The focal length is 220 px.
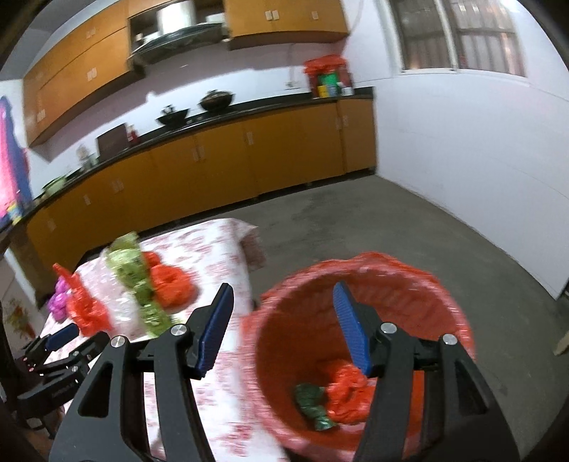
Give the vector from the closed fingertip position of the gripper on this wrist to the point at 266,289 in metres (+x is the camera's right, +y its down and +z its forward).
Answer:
(-0.084, 0.240, 0.876)

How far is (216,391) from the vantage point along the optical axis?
0.184 m

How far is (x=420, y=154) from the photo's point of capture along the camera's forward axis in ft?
4.397

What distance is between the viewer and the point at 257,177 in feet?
5.669

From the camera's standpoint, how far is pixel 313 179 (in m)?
1.862

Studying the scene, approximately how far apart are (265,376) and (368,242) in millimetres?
1074

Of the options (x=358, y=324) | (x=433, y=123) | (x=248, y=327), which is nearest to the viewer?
(x=358, y=324)

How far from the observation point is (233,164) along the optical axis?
1623mm

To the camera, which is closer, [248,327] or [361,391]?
[248,327]

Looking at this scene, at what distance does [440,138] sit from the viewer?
1.095 metres

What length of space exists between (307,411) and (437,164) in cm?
158.1

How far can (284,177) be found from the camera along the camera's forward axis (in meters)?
1.787

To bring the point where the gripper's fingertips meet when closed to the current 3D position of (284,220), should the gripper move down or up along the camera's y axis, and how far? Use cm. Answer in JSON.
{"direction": "up", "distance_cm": 11.2}

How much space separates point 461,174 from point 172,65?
8.488ft

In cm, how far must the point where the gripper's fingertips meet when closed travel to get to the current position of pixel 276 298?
17.1

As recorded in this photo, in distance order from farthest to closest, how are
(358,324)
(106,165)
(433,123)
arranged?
1. (106,165)
2. (433,123)
3. (358,324)

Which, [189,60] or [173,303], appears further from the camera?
[189,60]

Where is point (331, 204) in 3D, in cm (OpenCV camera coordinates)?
(35.1, -19.7, 160.7)

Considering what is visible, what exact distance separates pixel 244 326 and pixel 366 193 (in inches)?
64.76

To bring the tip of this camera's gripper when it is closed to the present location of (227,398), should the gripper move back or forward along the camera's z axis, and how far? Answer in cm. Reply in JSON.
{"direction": "forward", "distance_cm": 4.8}

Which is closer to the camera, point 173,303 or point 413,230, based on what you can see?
point 173,303

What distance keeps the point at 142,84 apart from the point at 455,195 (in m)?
2.850

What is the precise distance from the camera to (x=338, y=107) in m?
1.584

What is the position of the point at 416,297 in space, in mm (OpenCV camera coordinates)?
(196, 98, 270)

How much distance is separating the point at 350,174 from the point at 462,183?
1.124m

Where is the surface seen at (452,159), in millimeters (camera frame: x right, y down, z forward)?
(1094, -463, 1059)

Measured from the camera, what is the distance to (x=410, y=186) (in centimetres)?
156.8
